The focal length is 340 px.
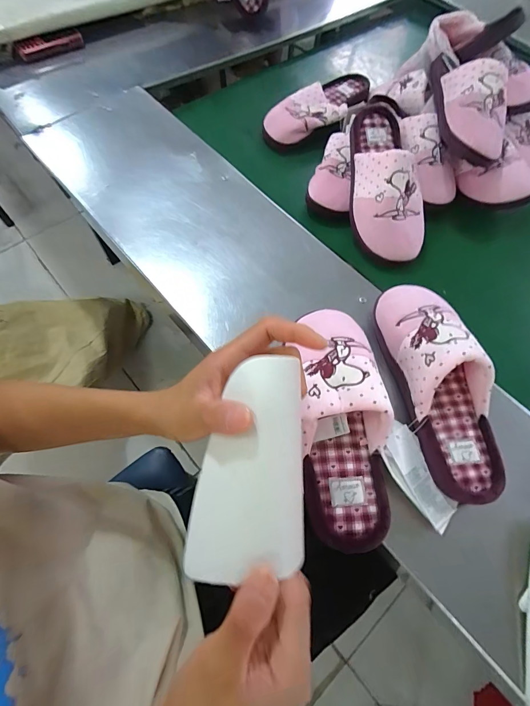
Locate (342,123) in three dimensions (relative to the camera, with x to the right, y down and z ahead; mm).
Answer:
(146, -430, 635)

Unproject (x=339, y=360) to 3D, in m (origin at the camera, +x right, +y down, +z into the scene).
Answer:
(0.079, 0.008, 0.361)

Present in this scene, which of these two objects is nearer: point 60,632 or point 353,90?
point 60,632

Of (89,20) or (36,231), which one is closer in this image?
(89,20)

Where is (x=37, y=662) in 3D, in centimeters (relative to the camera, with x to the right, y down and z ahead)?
(-18.2, 24.7, 27.1)

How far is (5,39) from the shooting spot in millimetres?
641

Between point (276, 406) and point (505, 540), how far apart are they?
310mm

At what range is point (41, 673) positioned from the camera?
0.883ft

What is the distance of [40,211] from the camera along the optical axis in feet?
4.77

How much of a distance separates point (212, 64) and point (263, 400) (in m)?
0.82

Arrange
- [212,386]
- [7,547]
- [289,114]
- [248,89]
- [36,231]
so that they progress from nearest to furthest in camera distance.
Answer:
[212,386], [7,547], [289,114], [248,89], [36,231]

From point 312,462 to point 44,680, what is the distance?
0.909 ft

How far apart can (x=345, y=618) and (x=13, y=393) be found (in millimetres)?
455

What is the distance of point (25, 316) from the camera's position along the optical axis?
0.88 metres

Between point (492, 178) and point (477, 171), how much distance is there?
0.03 metres

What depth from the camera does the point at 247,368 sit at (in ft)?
0.73

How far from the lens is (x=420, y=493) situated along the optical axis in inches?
13.35

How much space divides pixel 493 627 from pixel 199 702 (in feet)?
0.90

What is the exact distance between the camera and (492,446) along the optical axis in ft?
1.18

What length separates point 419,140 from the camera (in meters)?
0.54

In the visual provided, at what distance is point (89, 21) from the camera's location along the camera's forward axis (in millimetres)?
706

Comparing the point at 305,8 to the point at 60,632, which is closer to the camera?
the point at 60,632

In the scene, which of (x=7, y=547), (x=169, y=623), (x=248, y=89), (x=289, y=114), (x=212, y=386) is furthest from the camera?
(x=248, y=89)
